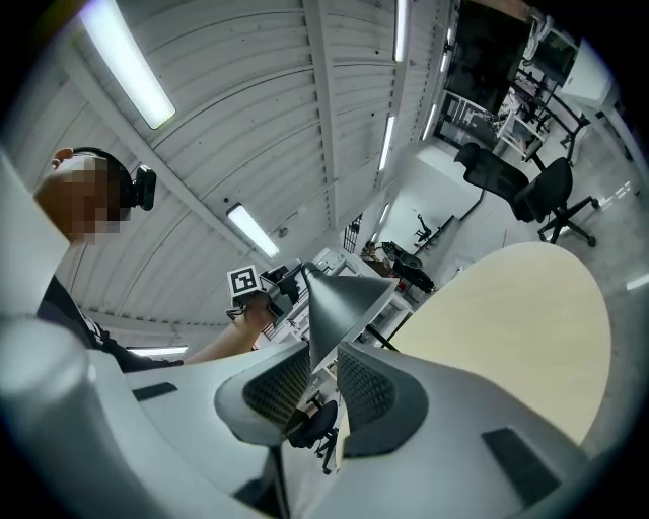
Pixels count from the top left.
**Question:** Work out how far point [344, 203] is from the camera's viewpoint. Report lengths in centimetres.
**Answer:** 405.3 cm.

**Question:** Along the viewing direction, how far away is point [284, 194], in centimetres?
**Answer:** 237.1 cm.

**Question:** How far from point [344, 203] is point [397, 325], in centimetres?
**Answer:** 331.4 cm.

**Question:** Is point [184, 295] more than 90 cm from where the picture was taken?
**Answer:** Yep.

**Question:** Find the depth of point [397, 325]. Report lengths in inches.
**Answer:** 111.0 in.

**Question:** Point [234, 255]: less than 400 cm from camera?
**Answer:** Yep.

